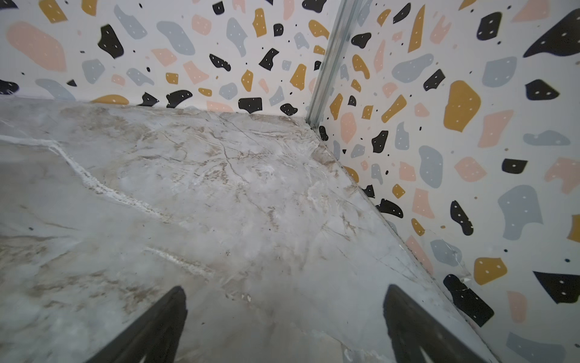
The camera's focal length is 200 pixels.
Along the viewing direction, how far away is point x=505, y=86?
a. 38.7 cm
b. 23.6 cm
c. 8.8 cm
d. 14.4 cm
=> b
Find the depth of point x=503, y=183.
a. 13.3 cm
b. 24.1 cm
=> b
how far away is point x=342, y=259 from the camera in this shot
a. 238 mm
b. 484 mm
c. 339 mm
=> a
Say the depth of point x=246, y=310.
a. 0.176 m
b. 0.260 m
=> a
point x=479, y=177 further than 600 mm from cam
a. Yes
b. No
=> b
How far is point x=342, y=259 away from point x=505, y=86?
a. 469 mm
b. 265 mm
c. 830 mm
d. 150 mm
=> b
